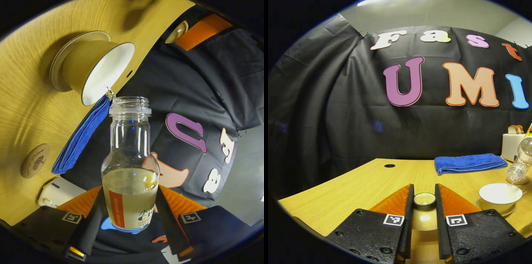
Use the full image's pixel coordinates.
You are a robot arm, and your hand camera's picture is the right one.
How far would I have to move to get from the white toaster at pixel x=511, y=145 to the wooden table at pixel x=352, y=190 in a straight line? 696 mm
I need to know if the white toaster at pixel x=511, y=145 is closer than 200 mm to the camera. No
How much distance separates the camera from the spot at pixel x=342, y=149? 610 mm
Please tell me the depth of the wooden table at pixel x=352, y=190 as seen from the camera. 276 mm
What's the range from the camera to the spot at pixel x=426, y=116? 625 mm
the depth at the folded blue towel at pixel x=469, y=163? 435 mm
